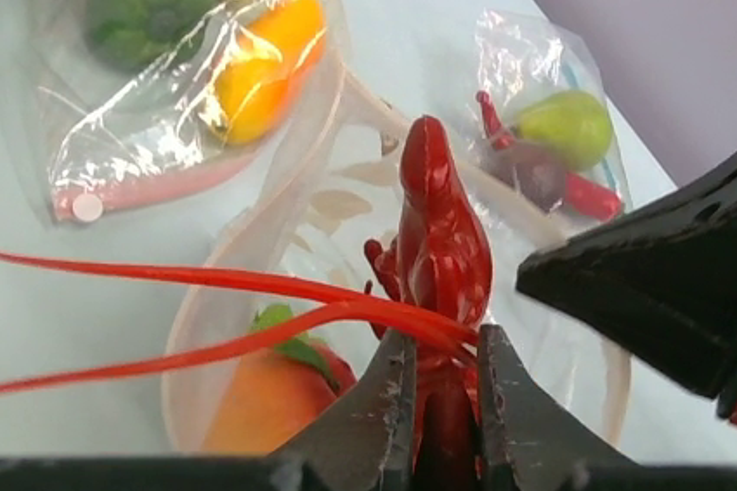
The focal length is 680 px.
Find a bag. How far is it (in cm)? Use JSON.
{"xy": [189, 26], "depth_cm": 42.0}
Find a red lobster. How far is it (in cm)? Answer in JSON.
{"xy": [437, 264], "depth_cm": 13.9}
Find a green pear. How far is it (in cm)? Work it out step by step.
Pixel: (571, 122)
Endpoints: (537, 103), (608, 149)
Apparent span = sqrt((608 - 537)^2 + (149 - 103)^2) = 85 px
Physical span: about 7.5 cm
Distance from the camera = focal length * physical span / apparent span = 680 * 7.5 / 85 = 60.0 cm
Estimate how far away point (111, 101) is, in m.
0.402
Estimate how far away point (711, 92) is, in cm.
71.3
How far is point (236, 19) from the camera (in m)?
0.429
